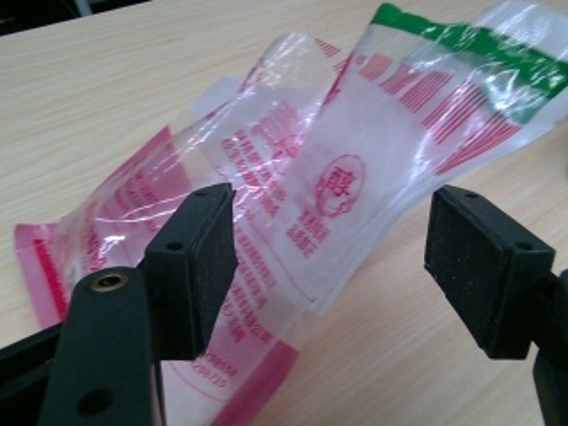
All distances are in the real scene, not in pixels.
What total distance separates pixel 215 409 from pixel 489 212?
0.127 meters

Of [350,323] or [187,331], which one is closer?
[187,331]

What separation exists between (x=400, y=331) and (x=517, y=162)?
0.148m

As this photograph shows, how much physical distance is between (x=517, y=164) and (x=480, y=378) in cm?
14.7

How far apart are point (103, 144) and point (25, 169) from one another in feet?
0.161

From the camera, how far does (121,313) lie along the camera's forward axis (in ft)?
0.211

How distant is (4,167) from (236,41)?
221 millimetres

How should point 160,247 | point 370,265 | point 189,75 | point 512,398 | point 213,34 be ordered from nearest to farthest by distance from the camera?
point 160,247 → point 512,398 → point 370,265 → point 189,75 → point 213,34

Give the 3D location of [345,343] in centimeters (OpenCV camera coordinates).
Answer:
(2.7, 5.7, 16.8)

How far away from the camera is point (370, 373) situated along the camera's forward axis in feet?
0.519

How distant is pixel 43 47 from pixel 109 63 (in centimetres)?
8.2

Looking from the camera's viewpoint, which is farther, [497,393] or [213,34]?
[213,34]

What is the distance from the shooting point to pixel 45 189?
0.243m

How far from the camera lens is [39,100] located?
312 millimetres

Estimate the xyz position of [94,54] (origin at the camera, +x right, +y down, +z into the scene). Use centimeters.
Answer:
(-17.4, -14.7, 36.2)

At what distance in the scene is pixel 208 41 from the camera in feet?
1.215

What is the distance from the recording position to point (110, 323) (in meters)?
0.062

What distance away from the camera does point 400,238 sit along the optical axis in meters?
0.203

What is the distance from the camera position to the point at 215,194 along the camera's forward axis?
0.094m

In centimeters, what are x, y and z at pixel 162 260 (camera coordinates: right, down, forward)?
(-2.3, 0.9, 7.3)

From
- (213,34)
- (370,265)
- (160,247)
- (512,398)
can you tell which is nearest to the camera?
(160,247)

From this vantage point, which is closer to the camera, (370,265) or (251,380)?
(251,380)

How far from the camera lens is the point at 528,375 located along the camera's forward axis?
0.153 meters
